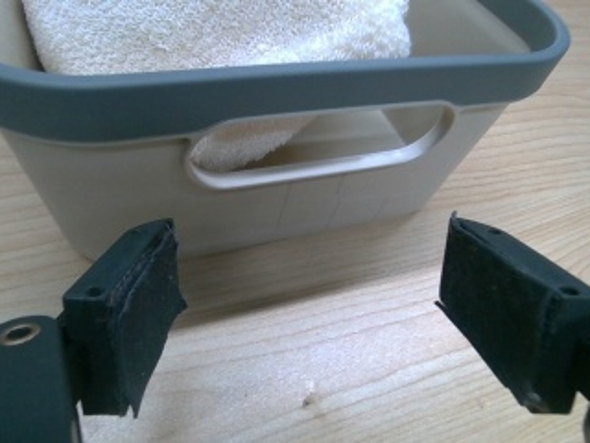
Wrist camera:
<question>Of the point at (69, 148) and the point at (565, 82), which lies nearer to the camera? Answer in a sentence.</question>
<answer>In this photo, of the point at (69, 148) and the point at (565, 82), the one closer to the camera is the point at (69, 148).</answer>
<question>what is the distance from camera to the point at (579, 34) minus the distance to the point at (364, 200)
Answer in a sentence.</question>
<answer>Along the depth axis, the point at (579, 34) lies beyond the point at (364, 200) by 22.2 cm.</answer>
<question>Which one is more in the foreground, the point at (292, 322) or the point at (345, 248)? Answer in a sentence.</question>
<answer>Of the two, the point at (292, 322) and the point at (345, 248), the one nearest the camera is the point at (292, 322).</answer>
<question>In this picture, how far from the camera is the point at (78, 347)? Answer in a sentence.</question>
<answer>From the viewpoint of this photo, the point at (78, 347) is 6.4 cm away.</answer>
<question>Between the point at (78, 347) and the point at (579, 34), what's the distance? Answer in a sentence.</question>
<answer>A string stretched from the point at (78, 347) to the point at (579, 34) would measure 48.1 cm.</answer>
